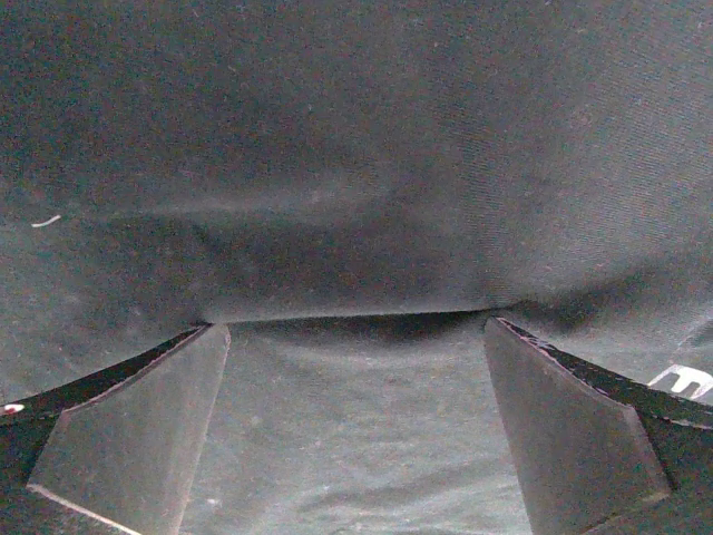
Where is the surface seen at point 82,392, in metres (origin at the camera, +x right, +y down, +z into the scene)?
(-0.053, 0.023, 0.082)

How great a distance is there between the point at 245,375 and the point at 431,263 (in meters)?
0.080

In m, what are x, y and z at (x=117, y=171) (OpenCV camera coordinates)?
(-0.060, -0.026, 0.108)

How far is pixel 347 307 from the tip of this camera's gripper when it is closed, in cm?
1.7

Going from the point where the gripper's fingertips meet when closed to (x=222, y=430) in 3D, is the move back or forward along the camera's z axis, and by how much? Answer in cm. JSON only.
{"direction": "forward", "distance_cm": 3.1}

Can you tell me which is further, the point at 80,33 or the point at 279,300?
the point at 279,300

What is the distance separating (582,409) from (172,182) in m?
0.106

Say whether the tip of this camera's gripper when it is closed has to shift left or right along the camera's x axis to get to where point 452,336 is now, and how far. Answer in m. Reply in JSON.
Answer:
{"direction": "right", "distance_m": 0.034}

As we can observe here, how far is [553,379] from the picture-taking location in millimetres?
96

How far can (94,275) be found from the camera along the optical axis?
130 millimetres

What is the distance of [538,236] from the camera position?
122 millimetres

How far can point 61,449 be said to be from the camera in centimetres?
6.7

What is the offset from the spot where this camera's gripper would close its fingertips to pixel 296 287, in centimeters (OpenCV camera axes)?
(-1.7, -1.3, -2.0)

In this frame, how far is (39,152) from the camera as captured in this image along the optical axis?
0.105 meters

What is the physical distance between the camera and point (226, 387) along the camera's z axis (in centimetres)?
16.3

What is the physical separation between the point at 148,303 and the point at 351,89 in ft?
0.297

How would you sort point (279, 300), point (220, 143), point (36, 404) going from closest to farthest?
point (36, 404), point (220, 143), point (279, 300)

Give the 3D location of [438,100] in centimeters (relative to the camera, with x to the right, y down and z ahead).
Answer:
(1.9, -4.1, 10.3)

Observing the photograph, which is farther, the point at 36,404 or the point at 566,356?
the point at 566,356

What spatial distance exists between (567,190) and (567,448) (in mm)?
65

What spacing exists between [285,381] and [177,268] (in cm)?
5.8

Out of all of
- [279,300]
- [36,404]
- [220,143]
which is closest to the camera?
[36,404]

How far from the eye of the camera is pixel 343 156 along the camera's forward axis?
0.106 meters

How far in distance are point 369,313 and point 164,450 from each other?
0.068 meters

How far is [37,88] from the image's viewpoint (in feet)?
0.316

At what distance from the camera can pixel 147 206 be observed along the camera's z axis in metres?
0.116

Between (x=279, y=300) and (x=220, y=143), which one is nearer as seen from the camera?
(x=220, y=143)
